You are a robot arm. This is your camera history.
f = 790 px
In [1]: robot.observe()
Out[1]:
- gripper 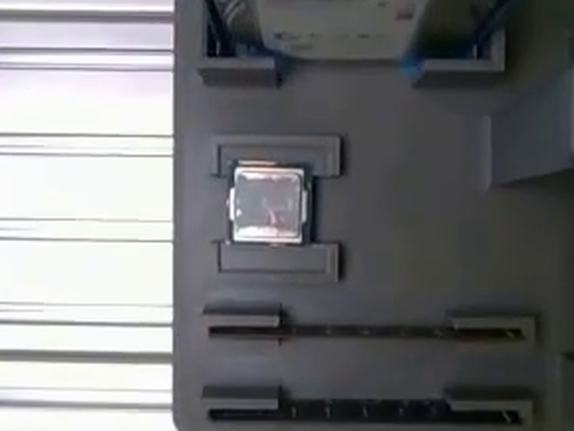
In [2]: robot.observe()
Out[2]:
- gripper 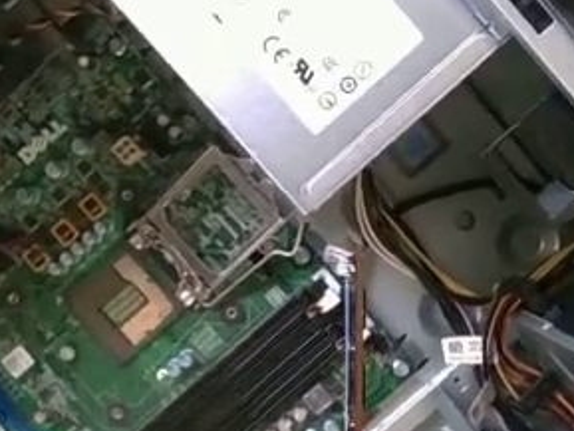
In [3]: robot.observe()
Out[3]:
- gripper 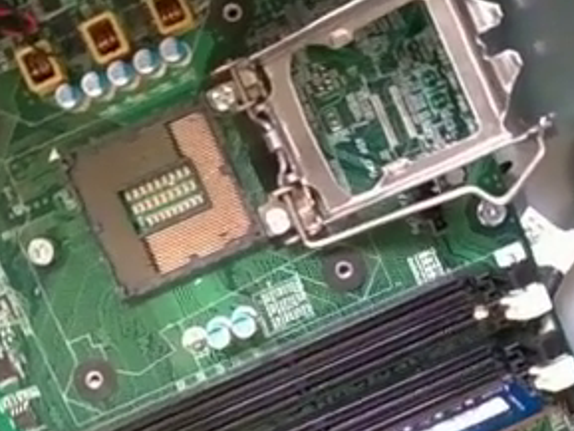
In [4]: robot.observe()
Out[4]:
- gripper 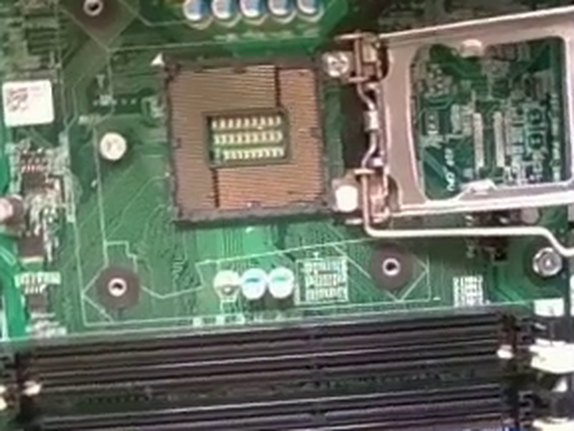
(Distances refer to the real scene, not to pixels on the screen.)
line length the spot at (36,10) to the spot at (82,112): 0.029m
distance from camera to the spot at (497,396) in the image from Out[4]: 0.211m
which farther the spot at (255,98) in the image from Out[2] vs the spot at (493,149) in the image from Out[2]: The spot at (493,149) in the image from Out[2]
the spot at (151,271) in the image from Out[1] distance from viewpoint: 0.363m
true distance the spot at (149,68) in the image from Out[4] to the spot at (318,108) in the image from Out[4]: 0.046m
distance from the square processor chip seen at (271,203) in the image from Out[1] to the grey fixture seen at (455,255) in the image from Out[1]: 0.087m
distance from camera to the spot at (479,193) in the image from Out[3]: 0.194m
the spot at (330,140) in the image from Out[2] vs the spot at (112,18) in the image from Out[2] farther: The spot at (112,18) in the image from Out[2]
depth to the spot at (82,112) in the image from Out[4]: 0.213m
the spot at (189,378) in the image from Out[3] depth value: 0.215m
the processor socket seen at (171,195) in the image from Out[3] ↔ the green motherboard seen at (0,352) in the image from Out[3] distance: 0.064m
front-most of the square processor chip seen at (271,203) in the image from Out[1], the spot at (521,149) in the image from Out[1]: The spot at (521,149) in the image from Out[1]
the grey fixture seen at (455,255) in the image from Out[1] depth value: 0.353m
